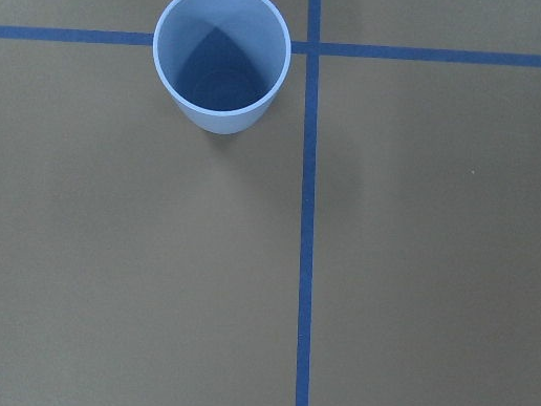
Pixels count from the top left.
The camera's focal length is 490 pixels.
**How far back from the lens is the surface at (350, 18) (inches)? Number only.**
15.6

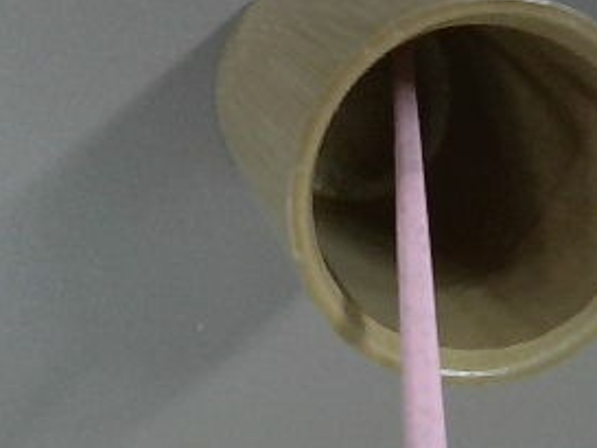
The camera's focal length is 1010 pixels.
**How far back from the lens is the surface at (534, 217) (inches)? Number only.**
9.7

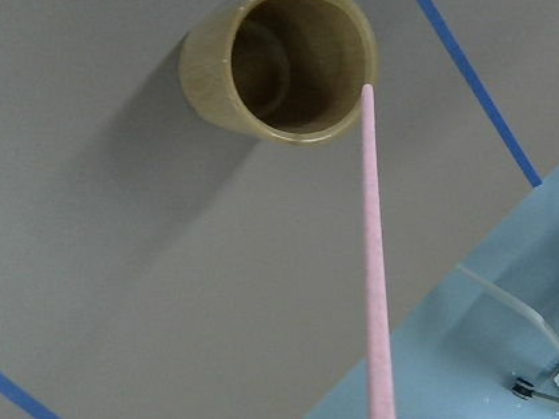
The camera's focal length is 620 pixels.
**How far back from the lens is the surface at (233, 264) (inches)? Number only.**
17.8

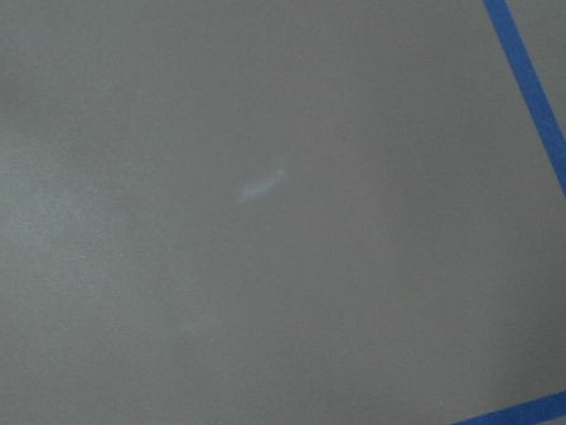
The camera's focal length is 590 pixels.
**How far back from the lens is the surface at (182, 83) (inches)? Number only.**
12.6

